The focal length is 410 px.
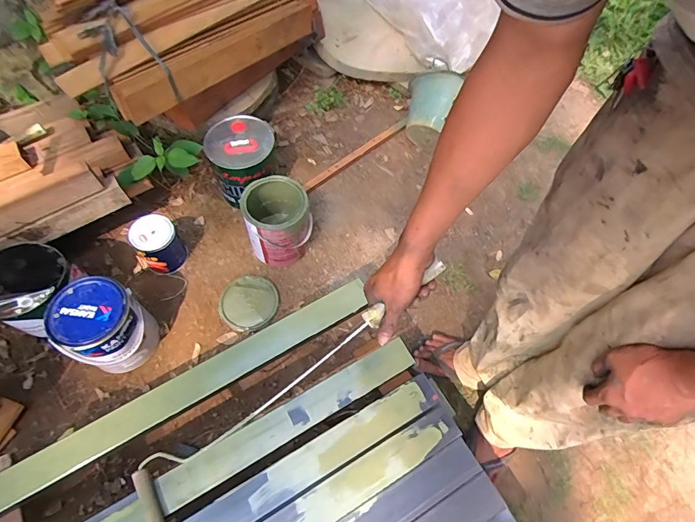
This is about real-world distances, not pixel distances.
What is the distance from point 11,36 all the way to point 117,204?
0.550 metres

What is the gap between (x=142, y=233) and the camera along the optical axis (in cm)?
102.5

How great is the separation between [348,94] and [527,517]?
134.8cm

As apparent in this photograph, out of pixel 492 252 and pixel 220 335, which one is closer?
pixel 220 335

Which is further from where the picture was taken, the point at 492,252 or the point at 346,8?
the point at 346,8

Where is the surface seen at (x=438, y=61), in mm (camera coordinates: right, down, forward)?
(305, -666, 1361)

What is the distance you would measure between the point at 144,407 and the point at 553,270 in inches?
27.74

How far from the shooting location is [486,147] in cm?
40.6

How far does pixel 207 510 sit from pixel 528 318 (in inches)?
24.07

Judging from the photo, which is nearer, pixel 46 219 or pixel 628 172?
pixel 628 172

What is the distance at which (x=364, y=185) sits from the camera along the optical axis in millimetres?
1271

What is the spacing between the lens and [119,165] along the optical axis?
3.684 feet

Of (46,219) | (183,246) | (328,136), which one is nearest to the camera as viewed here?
(46,219)

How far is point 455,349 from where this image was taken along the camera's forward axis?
0.986m

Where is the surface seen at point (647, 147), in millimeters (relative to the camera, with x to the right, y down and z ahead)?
(336, -127, 455)

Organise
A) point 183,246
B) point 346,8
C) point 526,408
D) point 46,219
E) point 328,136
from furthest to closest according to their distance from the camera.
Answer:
point 346,8, point 328,136, point 183,246, point 46,219, point 526,408

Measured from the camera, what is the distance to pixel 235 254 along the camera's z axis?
1157 mm

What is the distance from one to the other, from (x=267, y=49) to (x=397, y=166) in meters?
0.510

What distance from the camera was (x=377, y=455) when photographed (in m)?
0.671

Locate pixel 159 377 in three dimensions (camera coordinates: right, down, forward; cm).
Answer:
(-45.7, 28.4, 98.9)

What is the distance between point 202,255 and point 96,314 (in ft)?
1.104

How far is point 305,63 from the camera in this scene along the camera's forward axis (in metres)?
1.434

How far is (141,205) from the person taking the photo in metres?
1.189
